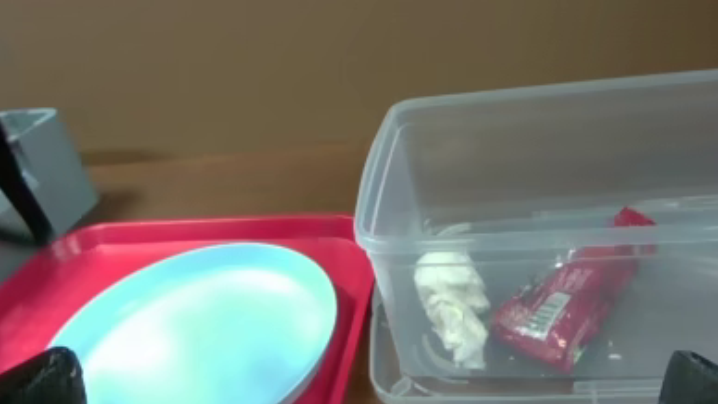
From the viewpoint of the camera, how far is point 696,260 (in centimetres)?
25.7

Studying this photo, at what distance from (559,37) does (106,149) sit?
1.673 ft

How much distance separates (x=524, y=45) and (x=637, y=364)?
13.78 inches

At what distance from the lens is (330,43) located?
1.934ft

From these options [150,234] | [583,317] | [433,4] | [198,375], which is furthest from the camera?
[433,4]

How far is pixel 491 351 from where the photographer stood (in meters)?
0.314

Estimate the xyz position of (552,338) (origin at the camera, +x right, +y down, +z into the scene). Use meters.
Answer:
(0.095, 0.066, 0.298)

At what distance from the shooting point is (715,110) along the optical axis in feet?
1.285

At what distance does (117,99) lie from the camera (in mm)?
658

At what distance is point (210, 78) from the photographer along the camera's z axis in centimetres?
62.9

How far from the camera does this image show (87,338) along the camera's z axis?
0.407 meters

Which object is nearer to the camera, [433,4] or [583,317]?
[583,317]

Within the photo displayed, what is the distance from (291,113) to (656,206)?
1.200ft

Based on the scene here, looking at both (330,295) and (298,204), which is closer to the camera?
(330,295)

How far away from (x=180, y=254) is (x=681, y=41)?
47.8 cm

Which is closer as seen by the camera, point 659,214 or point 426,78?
point 659,214

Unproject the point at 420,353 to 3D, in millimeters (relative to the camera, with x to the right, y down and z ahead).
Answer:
(34, 81, 330)

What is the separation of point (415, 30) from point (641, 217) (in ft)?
0.934

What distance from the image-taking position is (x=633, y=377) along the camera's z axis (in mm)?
303

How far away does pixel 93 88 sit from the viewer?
656mm

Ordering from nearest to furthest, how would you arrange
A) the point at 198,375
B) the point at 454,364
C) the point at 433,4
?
the point at 454,364
the point at 198,375
the point at 433,4

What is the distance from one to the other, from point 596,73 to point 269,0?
325 millimetres

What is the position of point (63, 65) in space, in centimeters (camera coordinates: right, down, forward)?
(-32.1, -14.8, 64.8)
